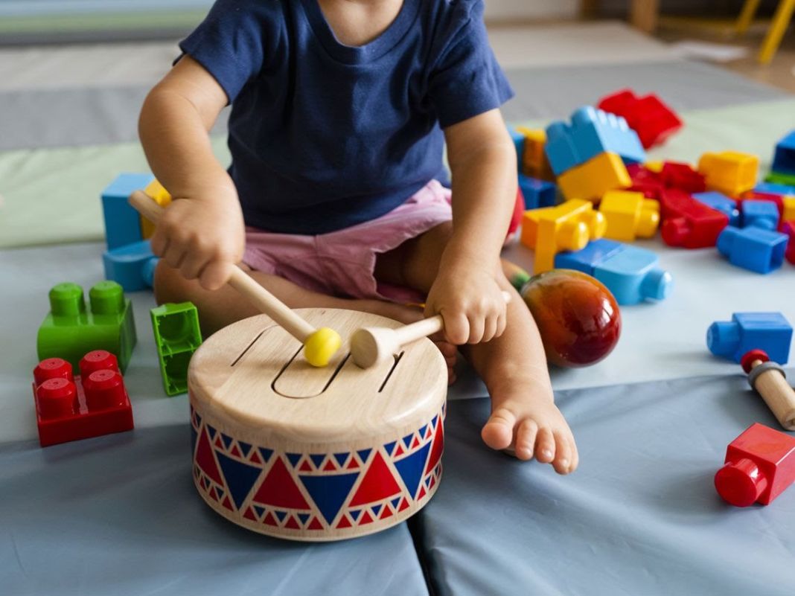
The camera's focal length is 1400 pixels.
Seen from the camera, the spot at pixel (x=759, y=492) lies at a depth of 91.4 cm.
The depth at the red building block located at (x=80, y=399) is 100.2 cm.
As the crow flies, the red building block located at (x=80, y=399) to the wooden toy drum located at (x=314, y=430) is 23.5 cm.
